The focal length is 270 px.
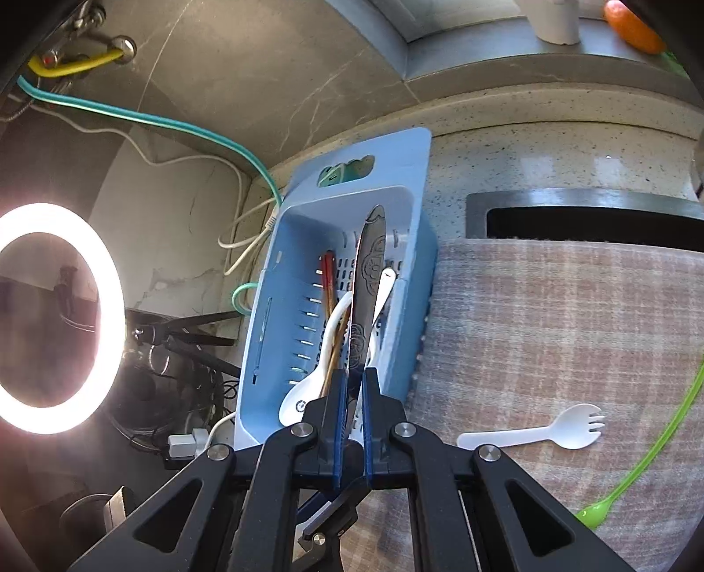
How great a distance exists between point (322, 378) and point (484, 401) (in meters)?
0.175

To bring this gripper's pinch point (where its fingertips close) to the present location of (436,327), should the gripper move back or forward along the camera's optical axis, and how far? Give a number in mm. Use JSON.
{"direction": "forward", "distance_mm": 78}

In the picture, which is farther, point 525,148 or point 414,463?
point 525,148

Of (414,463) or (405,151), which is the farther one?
(405,151)

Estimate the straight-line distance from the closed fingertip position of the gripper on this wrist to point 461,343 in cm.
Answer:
10.2

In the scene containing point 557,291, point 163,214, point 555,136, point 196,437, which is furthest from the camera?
point 196,437

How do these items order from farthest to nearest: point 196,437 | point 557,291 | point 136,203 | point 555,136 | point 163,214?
point 196,437 > point 163,214 > point 136,203 > point 555,136 > point 557,291

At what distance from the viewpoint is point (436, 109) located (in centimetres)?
23.4

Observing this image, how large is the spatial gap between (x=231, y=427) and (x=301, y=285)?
32.1cm

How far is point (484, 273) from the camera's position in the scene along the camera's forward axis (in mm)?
191

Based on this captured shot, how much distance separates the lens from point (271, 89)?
24.2 cm

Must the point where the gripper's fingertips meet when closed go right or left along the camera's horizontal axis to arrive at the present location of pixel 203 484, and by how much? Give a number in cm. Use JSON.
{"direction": "left", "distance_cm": 4.1}

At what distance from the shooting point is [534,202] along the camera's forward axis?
0.197 m

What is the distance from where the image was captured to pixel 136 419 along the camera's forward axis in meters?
0.423

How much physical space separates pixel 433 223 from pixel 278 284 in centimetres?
18.2

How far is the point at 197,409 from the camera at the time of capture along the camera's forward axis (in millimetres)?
505

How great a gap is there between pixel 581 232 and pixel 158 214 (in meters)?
0.548

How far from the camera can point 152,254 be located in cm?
34.1

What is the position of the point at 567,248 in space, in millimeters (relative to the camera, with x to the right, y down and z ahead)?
(155, -42, 149)

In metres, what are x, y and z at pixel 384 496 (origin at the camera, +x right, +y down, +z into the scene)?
(0.028, 0.175, 0.205)

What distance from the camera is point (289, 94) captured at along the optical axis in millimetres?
253

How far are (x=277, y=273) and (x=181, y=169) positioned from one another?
0.291 metres

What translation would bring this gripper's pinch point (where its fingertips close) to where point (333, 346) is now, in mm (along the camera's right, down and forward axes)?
(-23, 6, 156)

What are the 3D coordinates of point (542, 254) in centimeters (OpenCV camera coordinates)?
(13.8, -3.7, 16.2)

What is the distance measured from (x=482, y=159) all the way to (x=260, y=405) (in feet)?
1.237

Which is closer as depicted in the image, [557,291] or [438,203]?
[557,291]

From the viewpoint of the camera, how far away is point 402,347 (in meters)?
0.196
